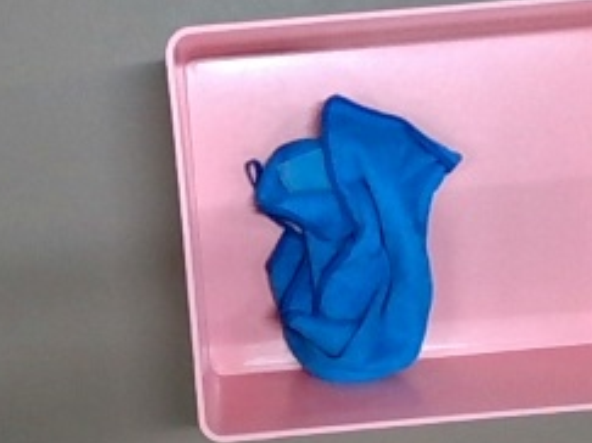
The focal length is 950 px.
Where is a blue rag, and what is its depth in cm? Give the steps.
Position in the image: (347, 193)
Opposite edges: (312, 374), (365, 109)
Size in the image = √((365 - 312)² + (374 - 109)²) = 270 px
Real size ≈ 17.8 cm
Depth = focal length · real size / size in the image = 950 · 17.8 / 270 = 62.6 cm
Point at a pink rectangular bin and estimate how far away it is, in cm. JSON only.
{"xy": [585, 217], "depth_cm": 63.6}
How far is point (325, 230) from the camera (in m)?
0.619
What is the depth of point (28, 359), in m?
0.655
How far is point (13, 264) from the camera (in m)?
0.642
